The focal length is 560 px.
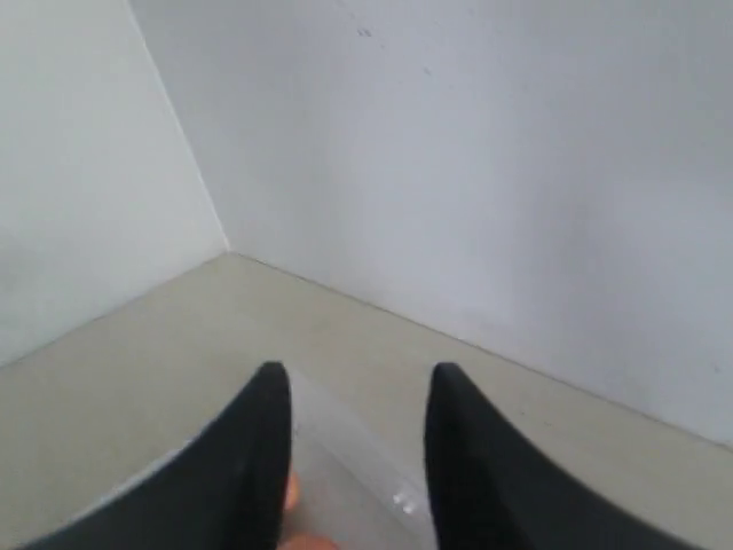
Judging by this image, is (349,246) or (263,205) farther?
(263,205)

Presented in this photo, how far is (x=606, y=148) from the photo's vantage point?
378 millimetres

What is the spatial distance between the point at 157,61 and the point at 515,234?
65.2cm

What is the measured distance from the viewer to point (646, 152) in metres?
0.36

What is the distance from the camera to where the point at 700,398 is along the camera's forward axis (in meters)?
0.42

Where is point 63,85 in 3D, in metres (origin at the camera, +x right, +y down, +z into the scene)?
(-0.421, -0.234, 0.797)

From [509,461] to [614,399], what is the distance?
0.46m

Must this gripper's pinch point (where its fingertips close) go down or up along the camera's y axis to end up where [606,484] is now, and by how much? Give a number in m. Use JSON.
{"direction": "down", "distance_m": 0.137}

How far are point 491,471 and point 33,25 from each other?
881 millimetres

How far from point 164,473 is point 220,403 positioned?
0.58 m

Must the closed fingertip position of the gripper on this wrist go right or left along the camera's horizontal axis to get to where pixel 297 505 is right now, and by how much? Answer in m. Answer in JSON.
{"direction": "left", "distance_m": 0.055}

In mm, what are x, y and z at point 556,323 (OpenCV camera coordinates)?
(166, 62, 493)

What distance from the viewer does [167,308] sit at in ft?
2.95

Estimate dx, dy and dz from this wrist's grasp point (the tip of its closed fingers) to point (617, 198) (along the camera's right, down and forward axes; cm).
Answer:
(17.4, -6.9, 26.9)

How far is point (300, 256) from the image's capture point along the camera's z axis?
821 mm

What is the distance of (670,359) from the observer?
0.42 m

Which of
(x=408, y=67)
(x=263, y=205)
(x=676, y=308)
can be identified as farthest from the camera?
(x=263, y=205)

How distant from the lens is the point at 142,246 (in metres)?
0.93

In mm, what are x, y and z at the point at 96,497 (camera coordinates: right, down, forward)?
(-251, 230, 535)

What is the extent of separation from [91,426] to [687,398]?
1.971 ft

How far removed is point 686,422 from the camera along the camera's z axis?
1.432ft

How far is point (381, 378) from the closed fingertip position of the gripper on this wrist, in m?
0.48

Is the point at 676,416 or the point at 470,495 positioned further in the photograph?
the point at 676,416

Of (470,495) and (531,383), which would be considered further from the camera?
(531,383)

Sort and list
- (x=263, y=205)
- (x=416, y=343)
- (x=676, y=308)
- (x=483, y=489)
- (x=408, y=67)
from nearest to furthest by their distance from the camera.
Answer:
(x=483, y=489) → (x=676, y=308) → (x=408, y=67) → (x=416, y=343) → (x=263, y=205)

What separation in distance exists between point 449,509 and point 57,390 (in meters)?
0.78

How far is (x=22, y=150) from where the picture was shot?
78.8cm
